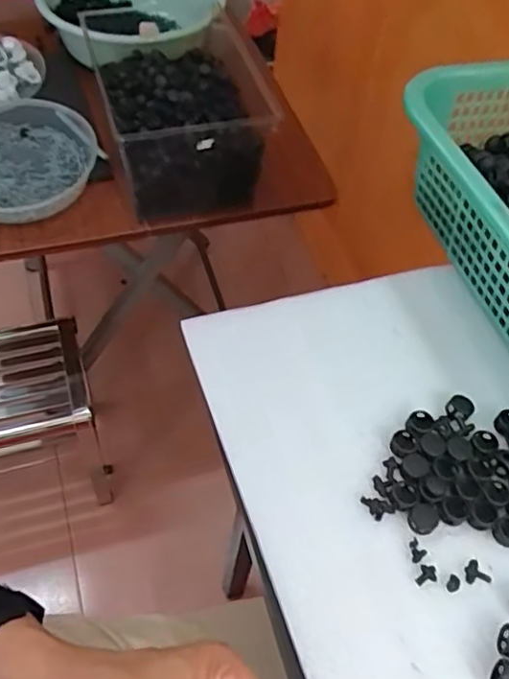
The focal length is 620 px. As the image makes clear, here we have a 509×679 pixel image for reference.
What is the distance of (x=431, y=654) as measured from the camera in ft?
1.12

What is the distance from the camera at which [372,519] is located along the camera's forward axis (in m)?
0.38

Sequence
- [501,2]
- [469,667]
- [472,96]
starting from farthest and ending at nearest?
[501,2], [472,96], [469,667]

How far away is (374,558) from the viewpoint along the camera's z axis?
369 millimetres

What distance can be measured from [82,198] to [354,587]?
2.228 ft

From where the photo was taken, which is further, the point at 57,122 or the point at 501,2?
the point at 501,2

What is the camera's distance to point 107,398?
4.352 ft

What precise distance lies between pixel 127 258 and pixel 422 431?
0.74m

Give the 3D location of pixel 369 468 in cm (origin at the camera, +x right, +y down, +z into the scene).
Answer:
(7.5, 8.4, 40.6)

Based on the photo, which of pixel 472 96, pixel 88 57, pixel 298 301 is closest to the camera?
pixel 298 301

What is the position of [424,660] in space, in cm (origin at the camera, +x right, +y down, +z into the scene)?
(9.3, 17.6, 33.9)

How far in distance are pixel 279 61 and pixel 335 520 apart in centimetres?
152.8

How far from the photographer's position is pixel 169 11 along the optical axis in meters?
1.20

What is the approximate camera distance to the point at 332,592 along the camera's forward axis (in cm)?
35.7

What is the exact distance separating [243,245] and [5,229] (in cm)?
83.1

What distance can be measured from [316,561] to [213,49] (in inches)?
34.09

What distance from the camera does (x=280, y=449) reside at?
41.4 centimetres

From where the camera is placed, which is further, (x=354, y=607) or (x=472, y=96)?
(x=472, y=96)

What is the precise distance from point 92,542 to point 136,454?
192 millimetres

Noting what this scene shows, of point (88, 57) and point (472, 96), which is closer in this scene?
point (472, 96)

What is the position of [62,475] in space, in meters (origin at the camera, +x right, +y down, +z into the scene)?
(-0.380, 0.269, 1.202)

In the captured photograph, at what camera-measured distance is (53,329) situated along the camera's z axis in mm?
1025

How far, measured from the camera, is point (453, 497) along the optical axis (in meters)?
0.39
